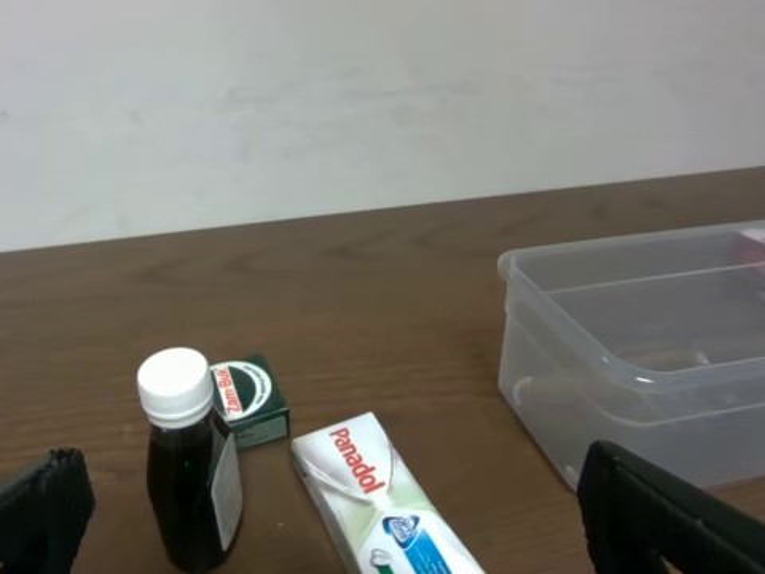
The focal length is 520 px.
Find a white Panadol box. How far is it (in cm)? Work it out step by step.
Pixel: (376, 495)
Edge pixels: (337, 543), (419, 485)
Span in the image = sqrt((419 - 337)^2 + (543 - 485)^2) = 100 px
Real span: about 4.8 cm
Depth = focal length * real span / span in the image = 520 * 4.8 / 100 = 25.0 cm
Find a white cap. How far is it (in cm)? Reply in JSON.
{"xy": [176, 386], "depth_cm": 20.4}
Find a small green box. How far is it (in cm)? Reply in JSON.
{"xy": [251, 397], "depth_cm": 32.0}
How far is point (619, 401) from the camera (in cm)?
23.8
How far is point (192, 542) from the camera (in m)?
0.235
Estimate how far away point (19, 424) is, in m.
0.340
